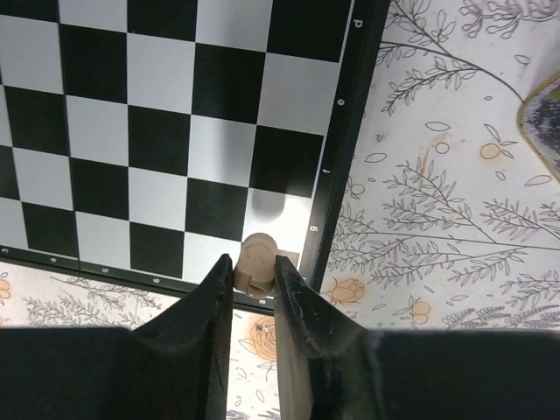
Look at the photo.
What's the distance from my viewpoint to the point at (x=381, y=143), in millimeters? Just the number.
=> 193
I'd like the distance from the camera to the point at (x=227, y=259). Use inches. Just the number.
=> 5.2
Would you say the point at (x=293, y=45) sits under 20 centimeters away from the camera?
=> yes
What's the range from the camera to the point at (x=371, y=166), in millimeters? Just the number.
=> 198
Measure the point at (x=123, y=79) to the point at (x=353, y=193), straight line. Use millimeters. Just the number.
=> 128
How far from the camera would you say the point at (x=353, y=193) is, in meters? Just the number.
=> 0.205
